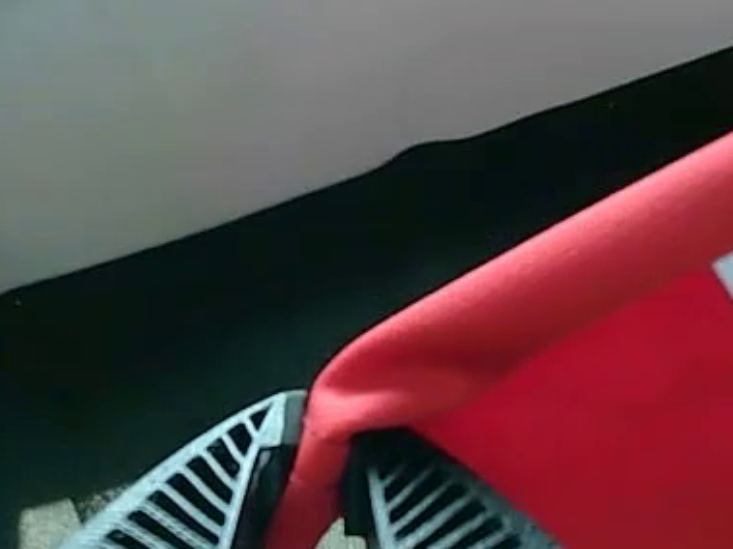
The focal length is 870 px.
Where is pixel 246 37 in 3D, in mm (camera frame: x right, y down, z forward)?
(-87, -172, 641)

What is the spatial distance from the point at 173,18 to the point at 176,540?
0.578 metres

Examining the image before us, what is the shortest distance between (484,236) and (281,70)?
198 millimetres

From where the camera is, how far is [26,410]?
0.783 metres

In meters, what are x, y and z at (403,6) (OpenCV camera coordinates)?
(0.026, -0.192, 0.628)

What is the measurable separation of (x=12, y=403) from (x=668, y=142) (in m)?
0.602

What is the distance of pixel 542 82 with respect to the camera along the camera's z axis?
673 millimetres

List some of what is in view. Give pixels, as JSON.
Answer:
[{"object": "red shirt", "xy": [704, 505]}]

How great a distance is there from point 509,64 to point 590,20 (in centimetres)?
6.6

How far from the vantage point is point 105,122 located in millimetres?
689

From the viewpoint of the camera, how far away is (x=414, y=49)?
65.5 centimetres

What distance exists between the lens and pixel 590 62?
2.169 feet

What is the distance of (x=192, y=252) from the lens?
84.5 cm

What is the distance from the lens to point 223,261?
80.6 centimetres

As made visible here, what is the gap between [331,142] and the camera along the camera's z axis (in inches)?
28.06
